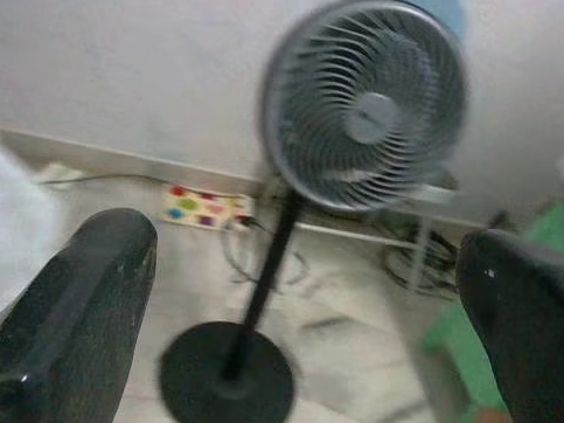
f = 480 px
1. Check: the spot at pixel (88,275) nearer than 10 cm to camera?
Yes
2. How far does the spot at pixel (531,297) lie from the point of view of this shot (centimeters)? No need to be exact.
8 cm
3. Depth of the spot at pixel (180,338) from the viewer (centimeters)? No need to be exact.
99 cm
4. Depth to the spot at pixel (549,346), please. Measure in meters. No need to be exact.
0.07 m
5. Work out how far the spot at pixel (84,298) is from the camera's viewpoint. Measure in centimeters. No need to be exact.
7 cm
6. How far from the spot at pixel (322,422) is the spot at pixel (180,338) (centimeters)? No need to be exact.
34 cm
